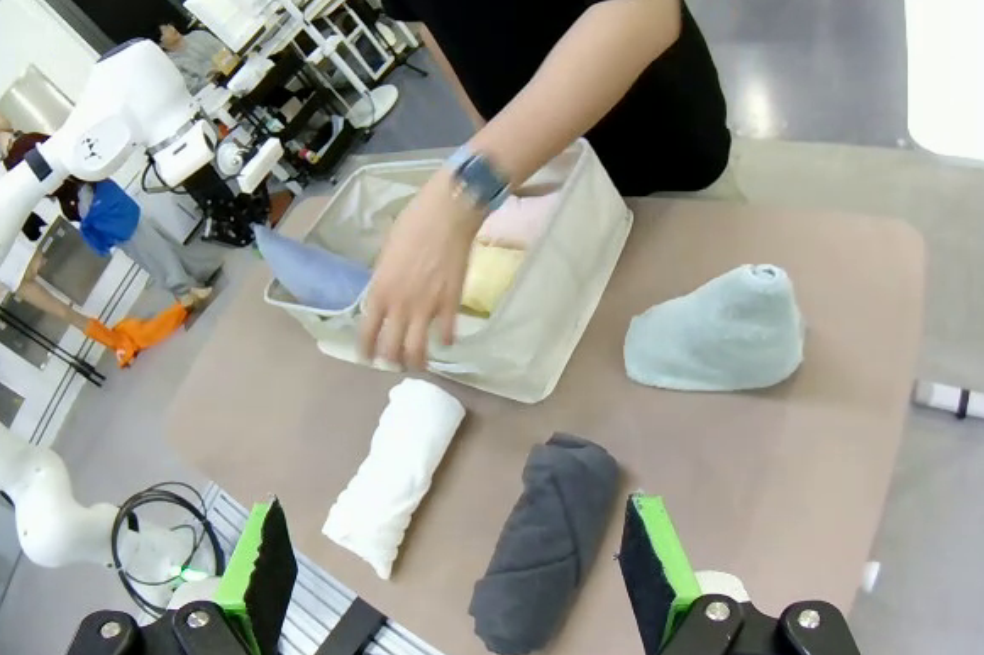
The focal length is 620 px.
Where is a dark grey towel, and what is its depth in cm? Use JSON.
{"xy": [551, 539], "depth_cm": 51.9}
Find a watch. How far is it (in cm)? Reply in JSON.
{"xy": [483, 183], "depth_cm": 52.8}
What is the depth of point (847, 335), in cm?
52.2
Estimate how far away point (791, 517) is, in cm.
47.1
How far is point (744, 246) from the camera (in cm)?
64.1
